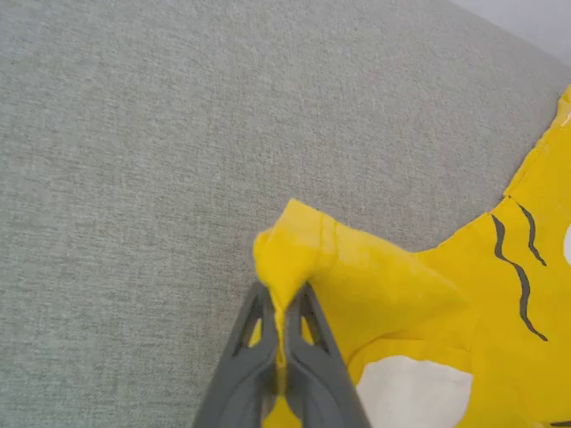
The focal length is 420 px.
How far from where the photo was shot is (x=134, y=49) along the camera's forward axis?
199 mm

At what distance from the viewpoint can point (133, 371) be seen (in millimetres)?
148

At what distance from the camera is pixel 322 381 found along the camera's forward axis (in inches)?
2.75

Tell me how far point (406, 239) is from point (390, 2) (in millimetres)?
206

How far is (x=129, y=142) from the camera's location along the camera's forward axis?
177 mm

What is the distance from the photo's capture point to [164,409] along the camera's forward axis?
14.9 centimetres

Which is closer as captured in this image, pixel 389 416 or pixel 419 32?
pixel 389 416

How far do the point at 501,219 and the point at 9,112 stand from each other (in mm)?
256

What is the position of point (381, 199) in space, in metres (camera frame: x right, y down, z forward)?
(0.050, -0.007, 0.221)

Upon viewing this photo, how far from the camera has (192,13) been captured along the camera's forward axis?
22.4 centimetres

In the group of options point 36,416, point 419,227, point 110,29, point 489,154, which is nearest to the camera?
point 36,416

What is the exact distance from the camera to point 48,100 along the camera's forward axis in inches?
6.74

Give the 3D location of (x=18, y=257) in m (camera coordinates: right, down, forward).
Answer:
(-0.091, 0.015, 0.146)

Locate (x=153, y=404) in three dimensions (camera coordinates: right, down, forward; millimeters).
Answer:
(-47, 68, 148)

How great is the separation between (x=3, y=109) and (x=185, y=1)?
0.111 metres

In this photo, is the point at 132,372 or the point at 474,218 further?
the point at 474,218

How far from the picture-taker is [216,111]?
201mm

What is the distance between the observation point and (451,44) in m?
0.337

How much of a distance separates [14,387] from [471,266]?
0.209 meters

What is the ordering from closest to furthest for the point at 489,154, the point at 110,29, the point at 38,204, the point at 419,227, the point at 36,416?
the point at 36,416, the point at 38,204, the point at 110,29, the point at 419,227, the point at 489,154

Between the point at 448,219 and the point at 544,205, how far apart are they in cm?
9.3

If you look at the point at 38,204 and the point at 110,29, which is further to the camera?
the point at 110,29

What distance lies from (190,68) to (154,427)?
15.6 centimetres
